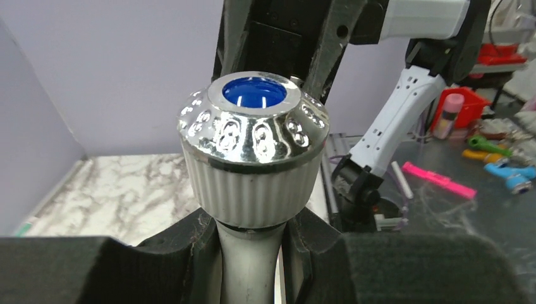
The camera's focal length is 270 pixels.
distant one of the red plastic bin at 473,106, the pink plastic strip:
the red plastic bin
